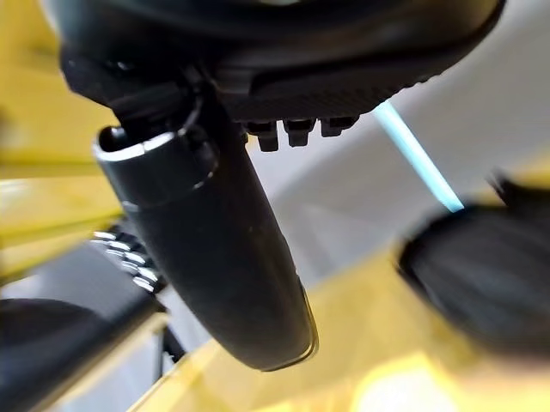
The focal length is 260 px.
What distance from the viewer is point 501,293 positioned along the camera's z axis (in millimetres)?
205

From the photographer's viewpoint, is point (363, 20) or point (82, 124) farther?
point (82, 124)

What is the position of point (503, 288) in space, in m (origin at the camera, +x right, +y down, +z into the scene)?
(0.183, 0.060, 0.206)

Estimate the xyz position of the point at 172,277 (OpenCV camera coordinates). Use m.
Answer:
(-0.025, 0.015, 0.063)

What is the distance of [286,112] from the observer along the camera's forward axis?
0.066 m

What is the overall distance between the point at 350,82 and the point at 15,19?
0.587ft

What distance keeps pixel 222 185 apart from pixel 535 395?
22.8 cm

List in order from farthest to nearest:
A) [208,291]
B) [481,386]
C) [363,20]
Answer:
[481,386] → [208,291] → [363,20]

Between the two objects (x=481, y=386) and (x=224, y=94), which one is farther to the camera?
(x=481, y=386)

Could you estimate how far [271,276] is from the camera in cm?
6.7

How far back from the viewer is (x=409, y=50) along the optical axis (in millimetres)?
46

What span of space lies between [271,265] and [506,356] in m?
0.218

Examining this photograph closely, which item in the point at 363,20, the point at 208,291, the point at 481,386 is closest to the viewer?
the point at 363,20

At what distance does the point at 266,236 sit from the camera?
6.4 cm

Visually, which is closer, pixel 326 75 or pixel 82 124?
pixel 326 75

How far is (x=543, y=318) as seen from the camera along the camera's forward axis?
0.584ft

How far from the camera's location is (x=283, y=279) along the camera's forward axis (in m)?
0.070

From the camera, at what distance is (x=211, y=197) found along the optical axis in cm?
5.3

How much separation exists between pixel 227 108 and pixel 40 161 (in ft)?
0.664

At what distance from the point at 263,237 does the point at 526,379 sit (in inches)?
8.53

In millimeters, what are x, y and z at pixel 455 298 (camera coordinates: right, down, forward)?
(161, 75, 232)

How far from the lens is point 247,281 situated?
0.211ft

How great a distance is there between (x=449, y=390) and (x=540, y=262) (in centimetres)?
12.4
